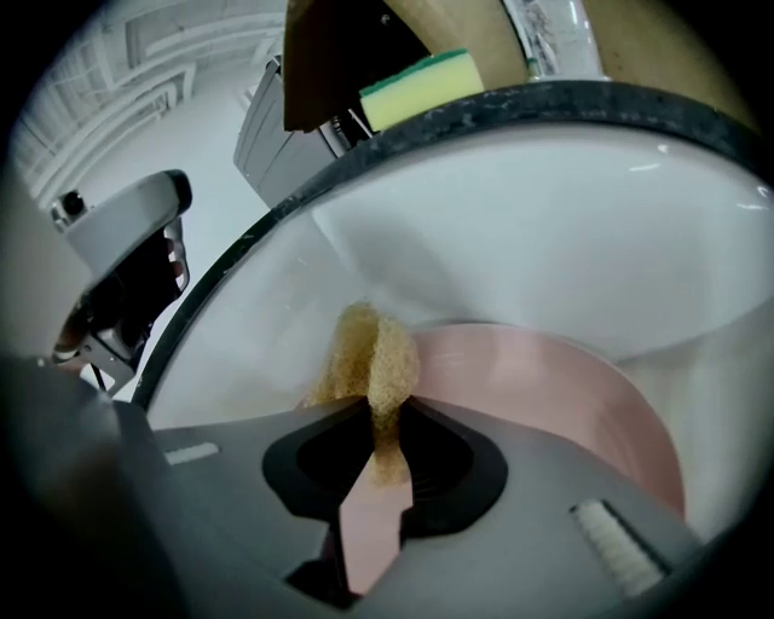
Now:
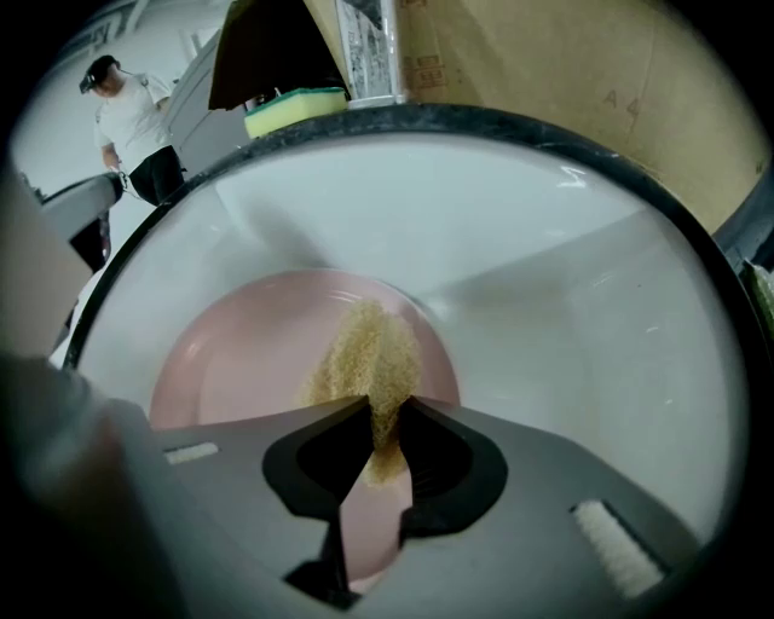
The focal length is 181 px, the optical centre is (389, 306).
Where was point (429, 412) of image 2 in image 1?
on the gripper
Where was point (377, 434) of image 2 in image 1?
on the gripper
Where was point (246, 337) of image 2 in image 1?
hidden
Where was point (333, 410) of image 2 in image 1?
on the gripper
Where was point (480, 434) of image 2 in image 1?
on the gripper
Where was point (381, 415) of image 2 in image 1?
on the gripper
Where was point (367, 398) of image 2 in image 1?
on the gripper
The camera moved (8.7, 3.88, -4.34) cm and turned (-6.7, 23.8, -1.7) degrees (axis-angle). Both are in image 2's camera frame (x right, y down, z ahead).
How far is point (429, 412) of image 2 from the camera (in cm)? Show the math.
Match in image 1: it moves with the camera, so can't triangulate
Depth ≈ 8.0 cm
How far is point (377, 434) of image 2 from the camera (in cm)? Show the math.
Match in image 1: it moves with the camera, so can't triangulate
Depth ≈ 9.6 cm
